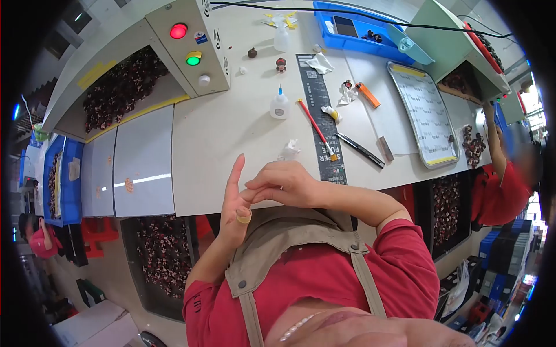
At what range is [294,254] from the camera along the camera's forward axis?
0.269m

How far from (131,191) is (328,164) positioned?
52.1 centimetres

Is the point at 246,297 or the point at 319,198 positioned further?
the point at 319,198

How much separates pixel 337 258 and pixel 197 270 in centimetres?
27.2

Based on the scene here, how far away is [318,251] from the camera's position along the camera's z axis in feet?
0.858

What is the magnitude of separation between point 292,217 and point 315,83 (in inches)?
14.25

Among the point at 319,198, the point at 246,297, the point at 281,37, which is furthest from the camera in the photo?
the point at 281,37

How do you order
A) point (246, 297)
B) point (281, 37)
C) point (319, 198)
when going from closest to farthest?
point (246, 297), point (319, 198), point (281, 37)

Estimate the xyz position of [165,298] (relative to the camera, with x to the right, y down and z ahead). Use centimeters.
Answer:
(-56.1, 57.6, 58.5)

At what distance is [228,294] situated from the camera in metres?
0.222

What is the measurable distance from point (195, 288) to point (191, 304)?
0.137ft

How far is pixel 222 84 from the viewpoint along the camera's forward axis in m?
0.364

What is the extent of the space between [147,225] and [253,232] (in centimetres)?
56.6

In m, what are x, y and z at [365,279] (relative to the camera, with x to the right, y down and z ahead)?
(0.113, 0.134, 0.194)

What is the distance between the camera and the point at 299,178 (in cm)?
25.7

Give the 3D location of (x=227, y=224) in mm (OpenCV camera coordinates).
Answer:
(-78, 65, 247)

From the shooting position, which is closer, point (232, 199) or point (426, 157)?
point (232, 199)

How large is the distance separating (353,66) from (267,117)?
1.007ft

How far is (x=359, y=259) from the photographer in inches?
9.07

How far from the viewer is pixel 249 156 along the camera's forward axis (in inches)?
14.93

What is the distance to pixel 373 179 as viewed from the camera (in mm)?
381

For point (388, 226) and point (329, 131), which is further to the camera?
point (329, 131)

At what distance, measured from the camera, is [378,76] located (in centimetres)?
41.0
